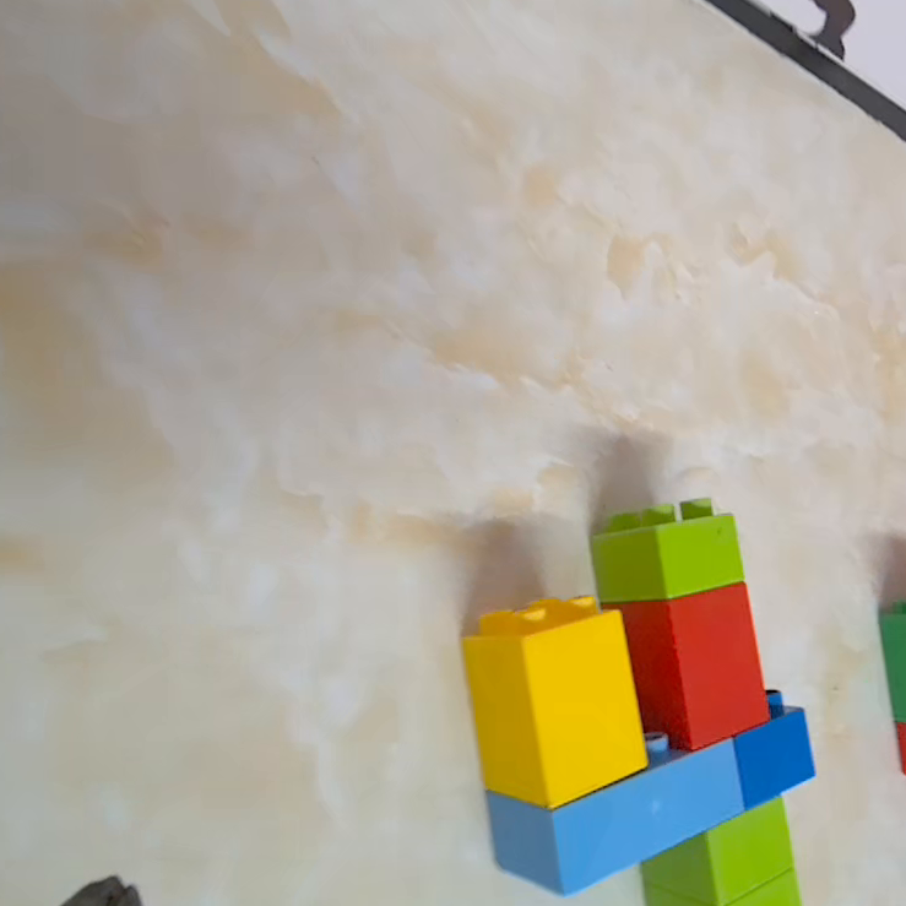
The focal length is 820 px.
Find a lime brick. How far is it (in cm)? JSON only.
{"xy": [666, 549], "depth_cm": 22.9}
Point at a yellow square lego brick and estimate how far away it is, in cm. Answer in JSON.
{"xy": [559, 728], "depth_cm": 20.1}
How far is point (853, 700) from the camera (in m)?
0.310
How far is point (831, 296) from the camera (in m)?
0.342
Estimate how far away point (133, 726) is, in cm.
17.6
